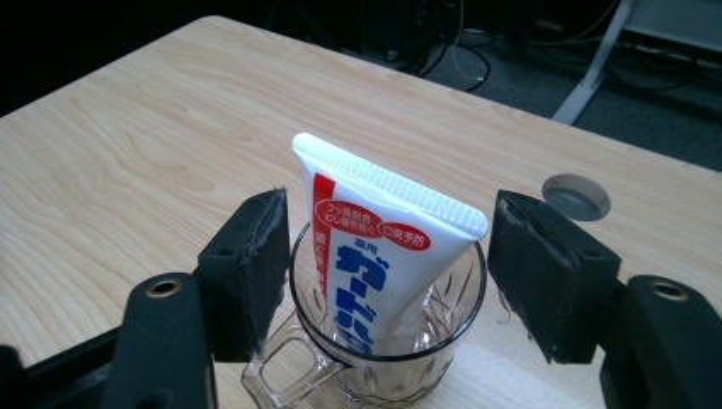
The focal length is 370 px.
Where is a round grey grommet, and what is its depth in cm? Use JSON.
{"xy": [576, 195], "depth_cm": 30.1}
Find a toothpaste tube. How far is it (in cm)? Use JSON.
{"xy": [375, 256], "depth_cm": 11.2}
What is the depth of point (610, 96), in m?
1.40
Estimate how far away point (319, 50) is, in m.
0.46
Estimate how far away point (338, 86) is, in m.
0.41
